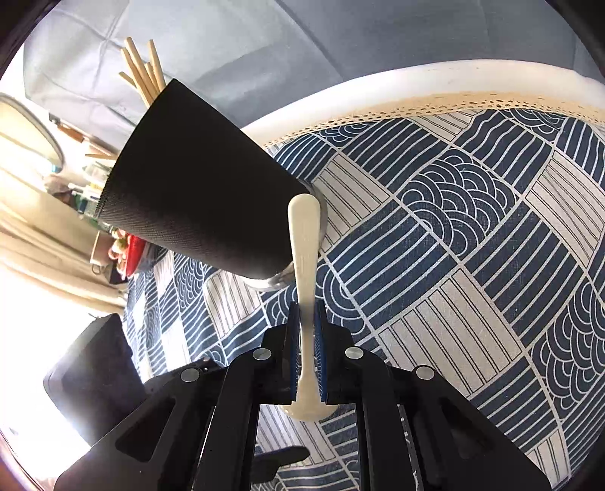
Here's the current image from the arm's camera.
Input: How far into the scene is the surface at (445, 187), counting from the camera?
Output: Roughly 15 centimeters.
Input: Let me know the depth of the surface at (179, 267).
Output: Estimated at 34 centimeters.
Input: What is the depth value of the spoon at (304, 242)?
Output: Somewhere near 12 centimeters.
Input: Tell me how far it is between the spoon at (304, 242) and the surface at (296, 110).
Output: Straight line: 26 centimeters.
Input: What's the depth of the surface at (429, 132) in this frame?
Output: The camera is 16 centimeters from the surface at (429, 132).
